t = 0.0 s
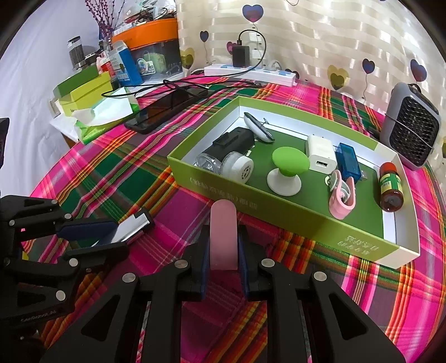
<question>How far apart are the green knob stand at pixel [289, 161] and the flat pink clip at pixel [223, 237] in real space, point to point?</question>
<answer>approx. 78 mm</answer>
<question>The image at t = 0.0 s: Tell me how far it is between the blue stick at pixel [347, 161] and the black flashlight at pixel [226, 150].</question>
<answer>approx. 132 mm</answer>
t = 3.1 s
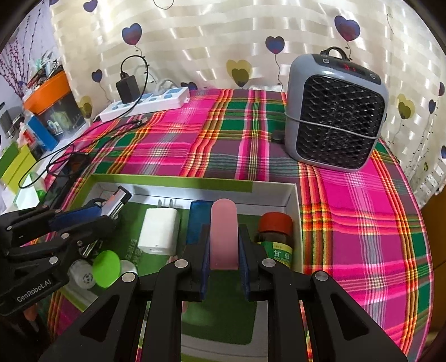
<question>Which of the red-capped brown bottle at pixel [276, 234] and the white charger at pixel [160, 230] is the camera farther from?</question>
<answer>the white charger</answer>
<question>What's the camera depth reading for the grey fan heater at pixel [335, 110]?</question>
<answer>approx. 132 mm</answer>
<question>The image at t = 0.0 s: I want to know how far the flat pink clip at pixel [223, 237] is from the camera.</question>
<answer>approx. 104 mm</answer>
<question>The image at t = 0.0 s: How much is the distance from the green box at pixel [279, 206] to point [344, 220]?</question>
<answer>approx. 76 mm</answer>
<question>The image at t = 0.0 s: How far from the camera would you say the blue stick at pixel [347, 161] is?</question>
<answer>approx. 148 mm</answer>
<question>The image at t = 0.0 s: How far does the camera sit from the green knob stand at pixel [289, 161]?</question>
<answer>approx. 130 mm</answer>
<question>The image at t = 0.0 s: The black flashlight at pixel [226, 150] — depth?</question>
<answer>approx. 156 mm</answer>
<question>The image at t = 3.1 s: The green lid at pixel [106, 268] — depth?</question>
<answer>approx. 104 mm</answer>
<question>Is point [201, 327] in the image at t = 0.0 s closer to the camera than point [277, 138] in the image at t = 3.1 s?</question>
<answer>yes</answer>
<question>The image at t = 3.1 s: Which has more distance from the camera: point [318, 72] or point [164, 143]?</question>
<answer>point [164, 143]</answer>
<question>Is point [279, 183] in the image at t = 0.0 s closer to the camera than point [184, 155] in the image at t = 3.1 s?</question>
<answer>yes</answer>
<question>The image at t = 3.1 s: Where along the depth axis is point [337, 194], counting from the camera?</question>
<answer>approx. 164 mm</answer>
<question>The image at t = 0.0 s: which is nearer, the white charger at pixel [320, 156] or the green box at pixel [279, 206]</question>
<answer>the green box</answer>
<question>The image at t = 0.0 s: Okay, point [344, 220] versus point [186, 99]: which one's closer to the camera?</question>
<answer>point [344, 220]</answer>
